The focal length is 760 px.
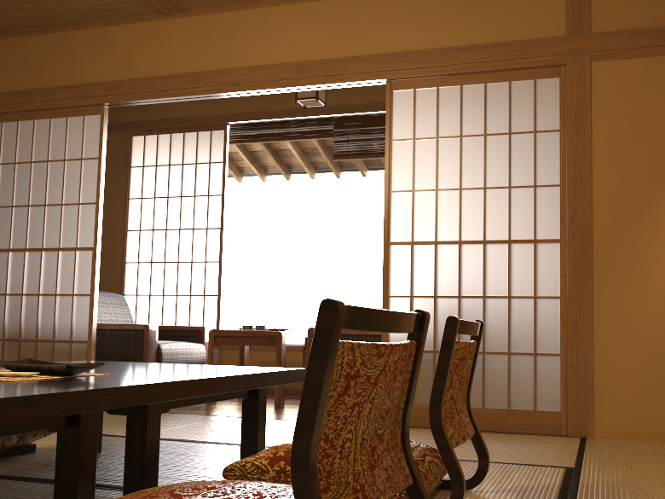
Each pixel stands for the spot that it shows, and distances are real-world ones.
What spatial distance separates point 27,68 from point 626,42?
381 cm

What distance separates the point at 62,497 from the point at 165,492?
42 cm

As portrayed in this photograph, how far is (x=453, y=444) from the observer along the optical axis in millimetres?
2032

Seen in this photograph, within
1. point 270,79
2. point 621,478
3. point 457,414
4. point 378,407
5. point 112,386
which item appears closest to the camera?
point 378,407

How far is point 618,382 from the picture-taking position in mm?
3707

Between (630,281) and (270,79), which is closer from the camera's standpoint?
(630,281)

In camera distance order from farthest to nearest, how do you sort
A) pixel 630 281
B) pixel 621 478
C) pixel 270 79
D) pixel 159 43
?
pixel 159 43 > pixel 270 79 > pixel 630 281 > pixel 621 478

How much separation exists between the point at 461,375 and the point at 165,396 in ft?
2.68

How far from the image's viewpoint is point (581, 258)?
3828 millimetres

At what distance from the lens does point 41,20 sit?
5065mm

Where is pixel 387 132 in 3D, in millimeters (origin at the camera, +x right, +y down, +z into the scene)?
(313, -662, 4290)

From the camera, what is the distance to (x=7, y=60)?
5268 mm

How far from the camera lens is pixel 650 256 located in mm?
3725

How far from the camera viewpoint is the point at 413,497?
5.05 ft

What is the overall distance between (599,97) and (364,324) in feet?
10.1

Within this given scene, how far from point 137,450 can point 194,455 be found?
95cm

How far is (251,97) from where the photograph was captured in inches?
256

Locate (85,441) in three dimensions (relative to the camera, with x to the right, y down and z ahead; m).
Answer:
(-0.60, 0.46, 1.85)

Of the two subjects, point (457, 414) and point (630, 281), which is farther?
point (630, 281)

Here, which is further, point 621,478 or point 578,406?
point 578,406

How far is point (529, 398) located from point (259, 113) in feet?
11.7

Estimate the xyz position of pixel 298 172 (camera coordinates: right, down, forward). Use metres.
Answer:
(-0.36, -0.83, 8.26)

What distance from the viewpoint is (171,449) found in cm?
316
